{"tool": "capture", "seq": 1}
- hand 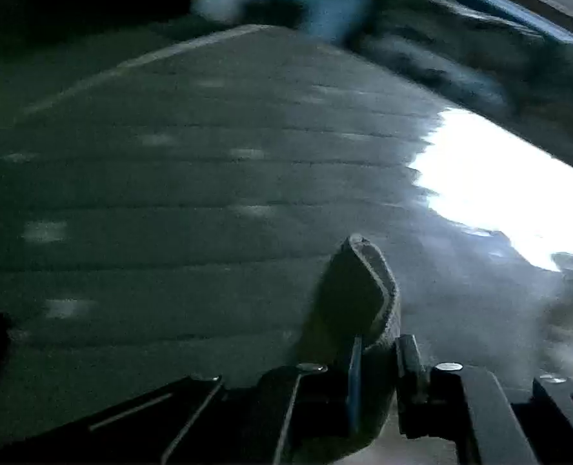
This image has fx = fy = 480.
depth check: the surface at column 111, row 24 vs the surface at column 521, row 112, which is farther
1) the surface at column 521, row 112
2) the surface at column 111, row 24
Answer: 2) the surface at column 111, row 24
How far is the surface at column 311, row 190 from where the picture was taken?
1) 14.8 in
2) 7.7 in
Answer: 1) 14.8 in
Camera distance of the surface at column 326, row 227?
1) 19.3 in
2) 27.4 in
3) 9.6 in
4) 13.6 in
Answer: 4) 13.6 in
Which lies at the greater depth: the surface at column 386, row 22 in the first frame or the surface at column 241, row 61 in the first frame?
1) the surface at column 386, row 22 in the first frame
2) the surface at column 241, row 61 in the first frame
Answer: 1) the surface at column 386, row 22 in the first frame
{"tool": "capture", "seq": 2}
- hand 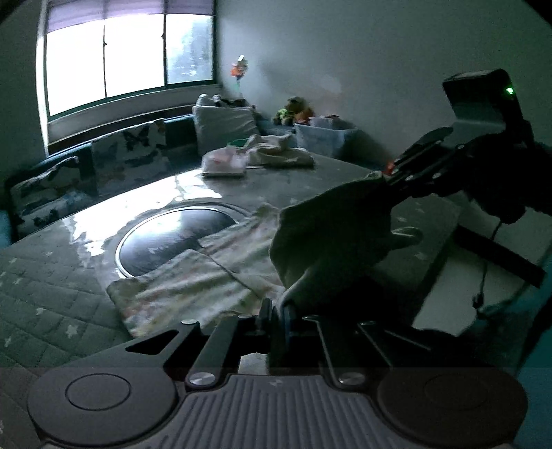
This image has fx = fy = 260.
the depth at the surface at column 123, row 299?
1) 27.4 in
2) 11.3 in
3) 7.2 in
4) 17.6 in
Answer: 2) 11.3 in
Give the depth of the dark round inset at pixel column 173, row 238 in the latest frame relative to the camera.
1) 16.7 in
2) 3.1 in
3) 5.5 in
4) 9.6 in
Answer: 1) 16.7 in
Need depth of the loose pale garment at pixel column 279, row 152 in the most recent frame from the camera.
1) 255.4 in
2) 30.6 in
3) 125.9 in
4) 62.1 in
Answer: 2) 30.6 in
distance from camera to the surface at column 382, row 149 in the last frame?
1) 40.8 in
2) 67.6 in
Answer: 2) 67.6 in
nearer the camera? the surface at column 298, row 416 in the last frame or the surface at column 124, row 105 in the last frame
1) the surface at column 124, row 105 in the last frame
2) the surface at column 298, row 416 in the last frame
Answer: 2) the surface at column 298, row 416 in the last frame
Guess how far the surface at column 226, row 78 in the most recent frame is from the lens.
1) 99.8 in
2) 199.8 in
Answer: 1) 99.8 in
